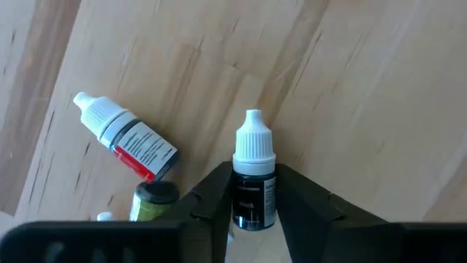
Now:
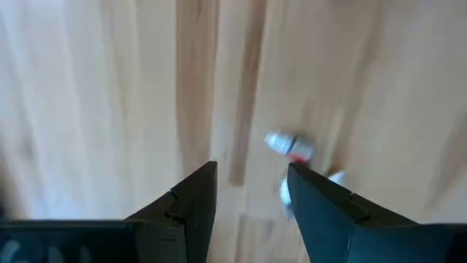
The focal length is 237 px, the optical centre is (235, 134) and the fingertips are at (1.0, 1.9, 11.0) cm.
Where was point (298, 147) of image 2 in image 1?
[139, 141]
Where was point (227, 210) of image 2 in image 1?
out of view
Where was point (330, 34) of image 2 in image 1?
out of view
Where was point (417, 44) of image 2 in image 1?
out of view
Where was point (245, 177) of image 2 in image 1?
[23, 194]
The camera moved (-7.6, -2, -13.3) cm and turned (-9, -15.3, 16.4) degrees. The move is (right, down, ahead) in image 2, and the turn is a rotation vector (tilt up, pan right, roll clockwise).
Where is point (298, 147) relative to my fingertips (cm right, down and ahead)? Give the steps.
Same point in image 1: (139, 141)
Lens distortion: small
Without the rotation = (139, 141) rotated by (9, 15.3, -16.4) degrees = (207, 121)
Shift in x = 207 - 298 = -91 px
Pixels from centre = 207 - 235 = -28 px
Depth = (focal length * move right - pixels from centre * move ahead) / shift = (237 * (-7.6) - (-28) * (-13.3)) / (-91) = (-1801.2 - 372.4) / (-91) = -2173.6 / (-91) = 23.9 cm
Right of the camera = (x - centre x) * depth / focal length = (298 - 235) * 23.9 / 237 = 6.4 cm
Down from the camera = (y - centre y) * depth / focal length = (147 - 134) * 23.9 / 237 = 1.3 cm
Offset = (right, down, depth) - fingertips = (6.4, 1.3, 23.9) - (1.0, 1.9, 11.0) = (5.4, -0.6, 12.9) cm
If I closed now, would that point be between the fingertips? no
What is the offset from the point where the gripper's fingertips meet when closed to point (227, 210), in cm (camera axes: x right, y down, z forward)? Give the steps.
Same point in image 1: out of view, so can't triangulate
Depth ~ 29.8 cm
Right of the camera = (x - centre x) * depth / focal length = (227 - 235) * 29.8 / 237 = -1.0 cm
Down from the camera = (y - centre y) * depth / focal length = (210 - 134) * 29.8 / 237 = 9.6 cm
Offset = (right, down, depth) - fingertips = (-1.0, 9.6, 29.8) - (1.0, 1.9, 11.0) = (-2.0, 7.7, 18.8) cm
If I closed now, would that point be between the fingertips? no
